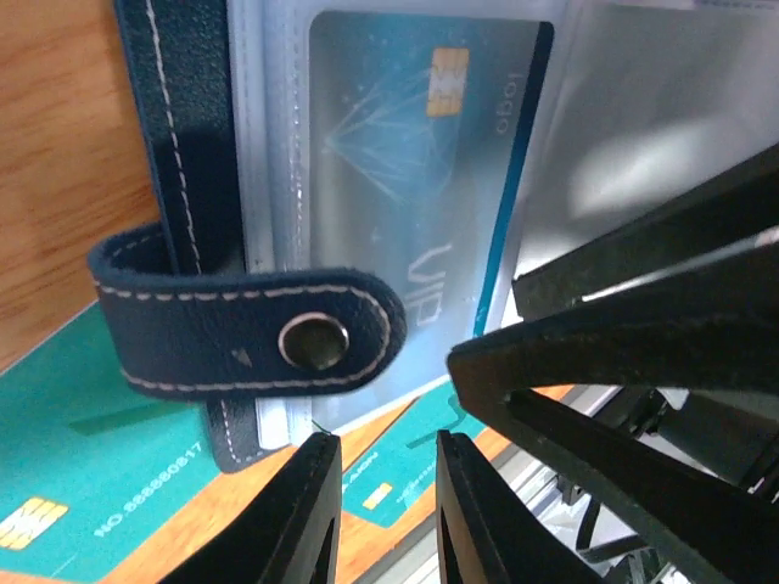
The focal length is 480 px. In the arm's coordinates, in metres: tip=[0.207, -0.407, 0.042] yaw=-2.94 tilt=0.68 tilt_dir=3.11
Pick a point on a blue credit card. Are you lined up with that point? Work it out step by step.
Blue credit card: at (402, 159)
Spot straight below the gripper: (334, 397)
Gap right in the picture ~ 0.015 m
Gap up in the picture ~ 0.053 m
Picture right, in the arm's axes = (cos(yaw), sin(yaw)) = (cos(-2.94), sin(-2.94)) = (-0.980, -0.200)
Picture up, in the arm's axes = (-sin(yaw), cos(yaw)) = (0.200, -0.980)
Move = gap right * picture right + gap up * picture up = 0.015 * (-0.980, -0.200) + 0.053 * (0.200, -0.980) = (-0.004, -0.055) m
Target = tip + move = (0.207, -0.407) + (-0.004, -0.055) = (0.203, -0.462) m
Length of the move = sqrt((-0.004)**2 + (-0.055)**2) = 0.055 m
Lined up (within 0.02 m)? 0.055 >= 0.02, so no
